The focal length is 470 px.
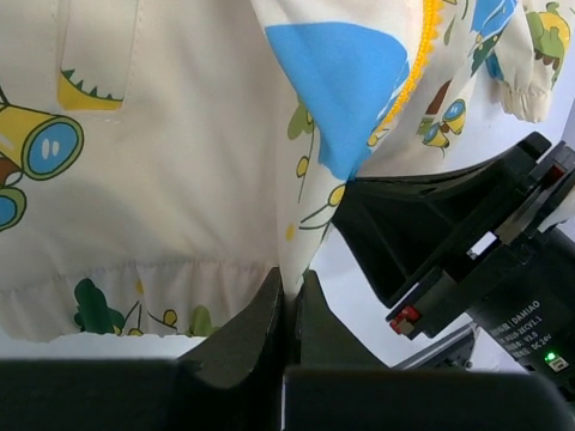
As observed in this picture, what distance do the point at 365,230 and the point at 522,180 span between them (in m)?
0.083

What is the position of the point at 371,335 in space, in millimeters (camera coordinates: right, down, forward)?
(75, 106, 408)

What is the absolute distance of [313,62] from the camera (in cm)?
12.0

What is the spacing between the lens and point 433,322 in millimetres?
204

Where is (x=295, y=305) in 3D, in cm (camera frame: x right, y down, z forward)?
(0.2, 2.2, 11.2)

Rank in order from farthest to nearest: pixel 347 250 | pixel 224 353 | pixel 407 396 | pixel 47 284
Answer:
pixel 347 250
pixel 47 284
pixel 224 353
pixel 407 396

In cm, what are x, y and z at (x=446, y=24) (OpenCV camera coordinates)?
(8.3, -9.9, 23.9)

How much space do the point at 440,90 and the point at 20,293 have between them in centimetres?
23.3

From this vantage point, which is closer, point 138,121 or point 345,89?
point 345,89

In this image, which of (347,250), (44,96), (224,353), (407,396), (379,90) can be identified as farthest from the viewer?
(347,250)

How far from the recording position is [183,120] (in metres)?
0.194

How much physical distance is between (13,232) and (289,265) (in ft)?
0.351

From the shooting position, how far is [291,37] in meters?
0.118

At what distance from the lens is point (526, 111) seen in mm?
391

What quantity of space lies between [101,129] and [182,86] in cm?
3.6

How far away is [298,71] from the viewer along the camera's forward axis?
0.120m

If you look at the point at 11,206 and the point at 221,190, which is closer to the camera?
the point at 11,206

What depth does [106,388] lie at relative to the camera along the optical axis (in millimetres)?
33

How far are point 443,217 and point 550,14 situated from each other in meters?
0.254

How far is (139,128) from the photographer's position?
0.188 metres

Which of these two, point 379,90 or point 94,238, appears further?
point 94,238

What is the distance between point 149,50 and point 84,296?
10.1 cm

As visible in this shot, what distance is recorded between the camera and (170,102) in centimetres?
19.0
